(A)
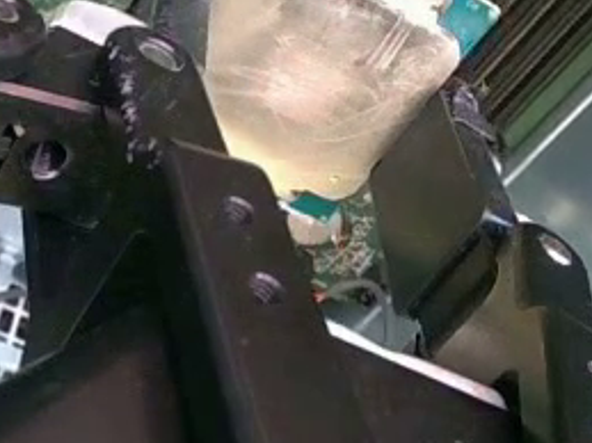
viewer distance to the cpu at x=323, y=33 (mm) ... 141
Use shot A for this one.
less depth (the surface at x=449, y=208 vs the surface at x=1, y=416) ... surface at x=1, y=416
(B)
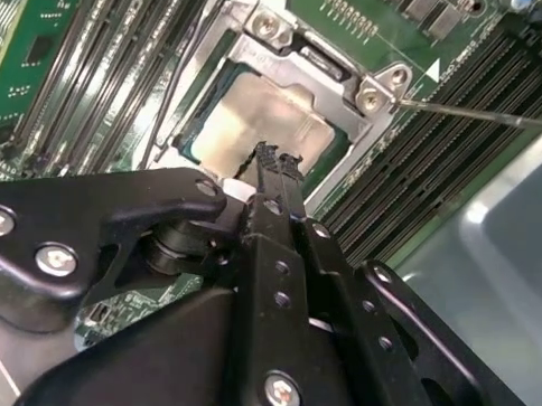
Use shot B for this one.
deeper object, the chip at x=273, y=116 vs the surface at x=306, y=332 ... chip at x=273, y=116
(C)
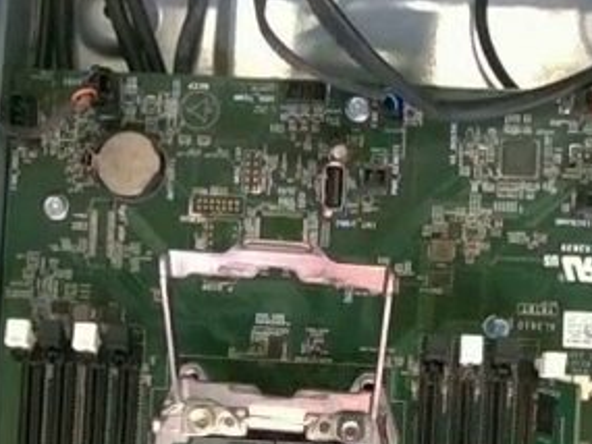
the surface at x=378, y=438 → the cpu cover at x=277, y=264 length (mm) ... 62
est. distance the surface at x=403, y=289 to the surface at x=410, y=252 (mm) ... 12
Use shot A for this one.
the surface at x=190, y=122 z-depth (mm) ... 101
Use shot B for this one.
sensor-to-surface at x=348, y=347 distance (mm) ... 86
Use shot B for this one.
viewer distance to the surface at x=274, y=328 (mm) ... 74
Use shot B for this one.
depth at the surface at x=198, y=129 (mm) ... 164
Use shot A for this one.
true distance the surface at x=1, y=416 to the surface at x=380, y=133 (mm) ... 100
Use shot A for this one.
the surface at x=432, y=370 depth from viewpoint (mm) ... 96
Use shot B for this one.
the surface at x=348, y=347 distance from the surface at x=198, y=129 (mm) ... 104
